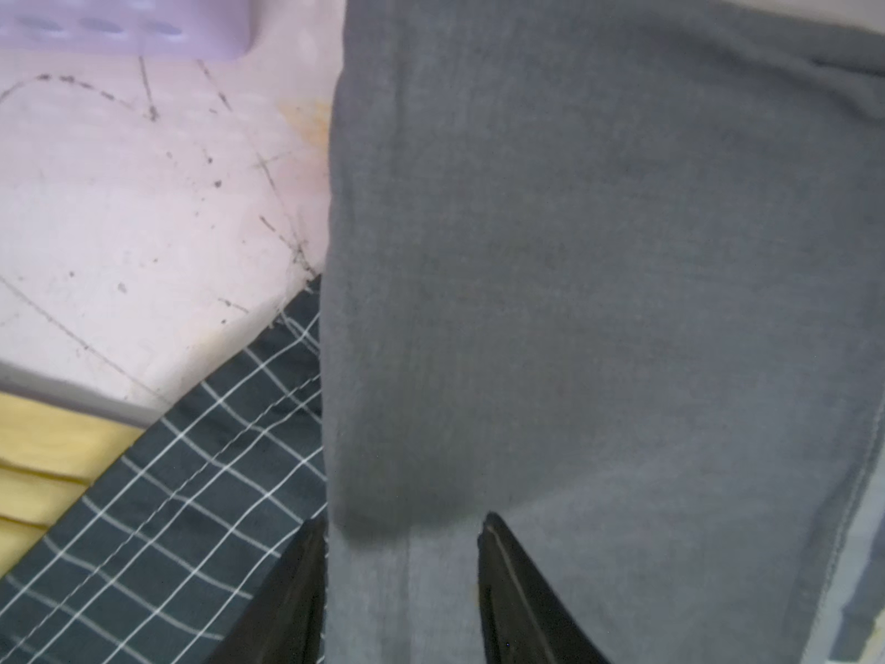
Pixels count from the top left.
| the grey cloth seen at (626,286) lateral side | right |
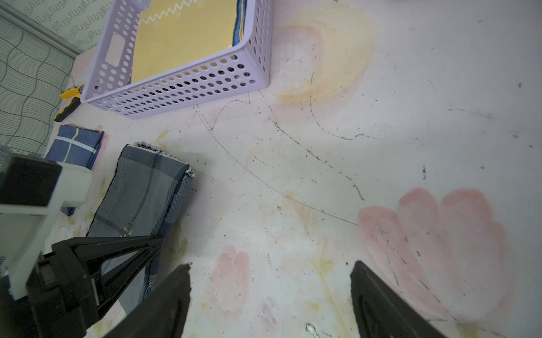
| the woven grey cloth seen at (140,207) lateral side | left |
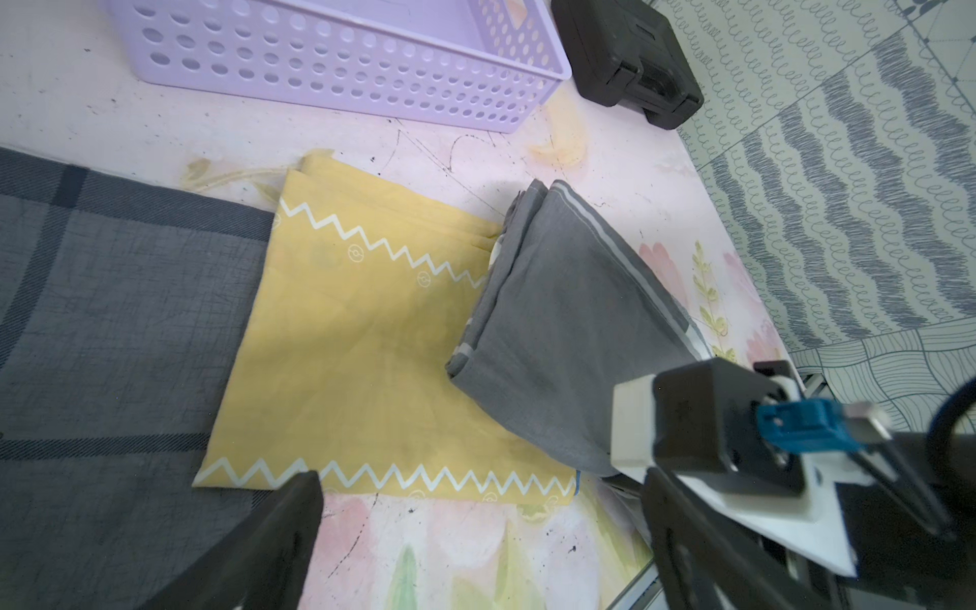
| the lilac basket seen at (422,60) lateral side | left |
